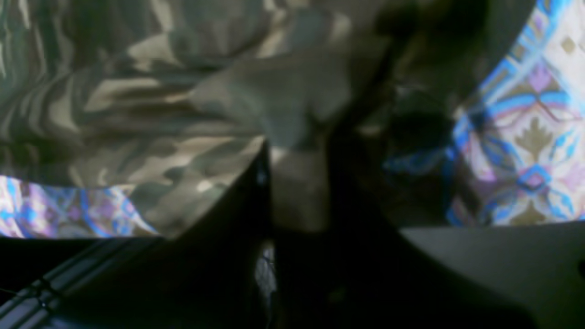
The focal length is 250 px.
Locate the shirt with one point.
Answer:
(137, 105)

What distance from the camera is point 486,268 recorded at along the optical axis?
143mm
